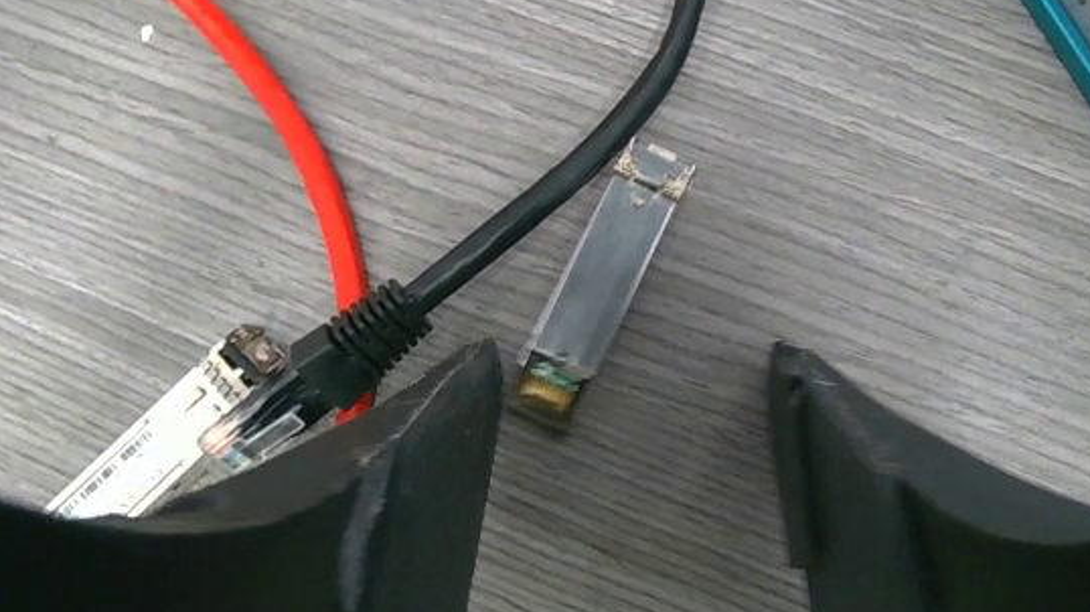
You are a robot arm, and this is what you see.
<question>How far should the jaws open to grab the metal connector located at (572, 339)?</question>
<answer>1.4 centimetres.</answer>
